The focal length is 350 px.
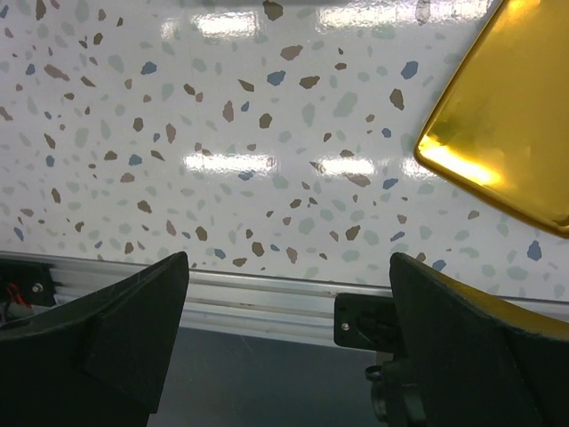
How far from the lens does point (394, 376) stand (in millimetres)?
285

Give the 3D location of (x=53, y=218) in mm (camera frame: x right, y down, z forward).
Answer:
(-316, -1, 461)

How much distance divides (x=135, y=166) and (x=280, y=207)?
17.6 cm

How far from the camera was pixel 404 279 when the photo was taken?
0.130m

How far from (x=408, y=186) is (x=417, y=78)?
9.8 cm

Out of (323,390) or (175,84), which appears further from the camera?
(323,390)

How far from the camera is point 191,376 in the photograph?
19.99 inches

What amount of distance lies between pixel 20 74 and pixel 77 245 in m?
0.215

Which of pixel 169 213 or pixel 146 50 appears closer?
pixel 146 50

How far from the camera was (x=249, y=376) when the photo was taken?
48.2 centimetres

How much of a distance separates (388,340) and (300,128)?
248mm

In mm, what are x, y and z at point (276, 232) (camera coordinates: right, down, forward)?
(-16, 15, 393)

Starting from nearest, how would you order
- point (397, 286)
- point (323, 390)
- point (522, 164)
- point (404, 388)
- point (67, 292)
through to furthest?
point (397, 286) → point (404, 388) → point (522, 164) → point (323, 390) → point (67, 292)

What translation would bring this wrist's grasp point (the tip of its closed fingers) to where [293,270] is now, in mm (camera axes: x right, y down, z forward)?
(4, 42, 258)

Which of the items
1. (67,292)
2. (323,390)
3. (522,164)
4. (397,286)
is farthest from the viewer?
(67,292)

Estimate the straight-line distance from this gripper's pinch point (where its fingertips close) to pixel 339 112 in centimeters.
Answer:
22.1

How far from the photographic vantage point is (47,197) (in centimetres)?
44.9

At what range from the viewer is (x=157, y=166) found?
396 mm

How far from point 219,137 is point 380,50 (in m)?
0.177

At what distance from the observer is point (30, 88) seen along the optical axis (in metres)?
0.394

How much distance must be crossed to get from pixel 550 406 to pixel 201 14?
37.0cm

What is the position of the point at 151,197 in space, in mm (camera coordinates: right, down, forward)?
(-166, -25, 414)

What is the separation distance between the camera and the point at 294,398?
478 mm

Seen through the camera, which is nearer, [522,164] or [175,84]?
[522,164]

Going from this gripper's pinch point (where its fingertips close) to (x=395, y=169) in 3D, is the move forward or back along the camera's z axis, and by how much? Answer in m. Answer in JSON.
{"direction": "forward", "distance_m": 0.190}

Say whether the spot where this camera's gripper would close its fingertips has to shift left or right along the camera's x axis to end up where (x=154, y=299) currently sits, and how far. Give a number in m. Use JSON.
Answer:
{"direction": "left", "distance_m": 0.043}

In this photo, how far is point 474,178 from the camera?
32.2cm
